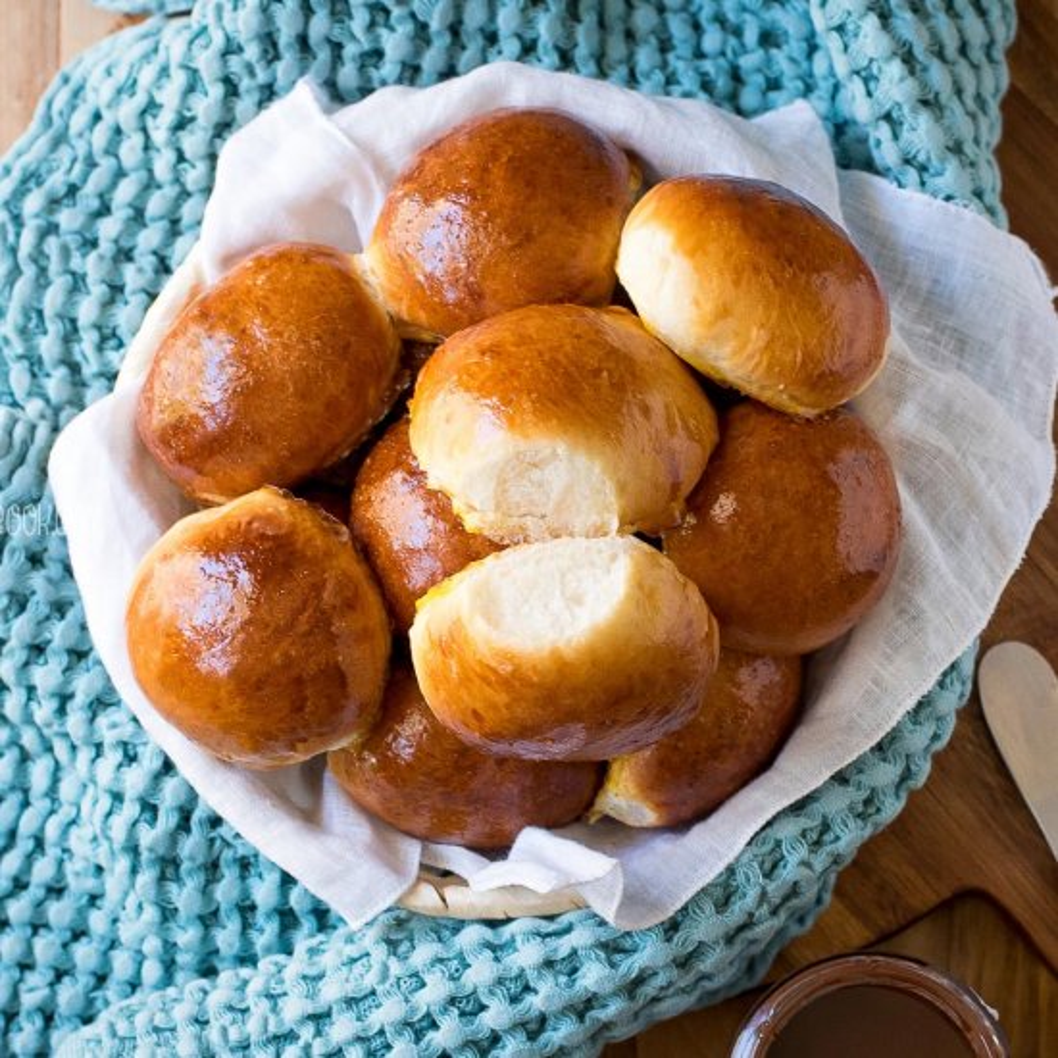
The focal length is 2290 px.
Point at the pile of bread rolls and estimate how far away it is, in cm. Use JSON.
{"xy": [520, 491], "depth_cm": 64.4}
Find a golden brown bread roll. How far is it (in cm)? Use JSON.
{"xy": [564, 649], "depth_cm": 62.9}
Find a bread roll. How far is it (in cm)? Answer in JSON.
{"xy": [560, 426], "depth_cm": 63.7}
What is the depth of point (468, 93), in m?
0.74
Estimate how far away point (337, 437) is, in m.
0.70
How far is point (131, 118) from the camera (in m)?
0.81
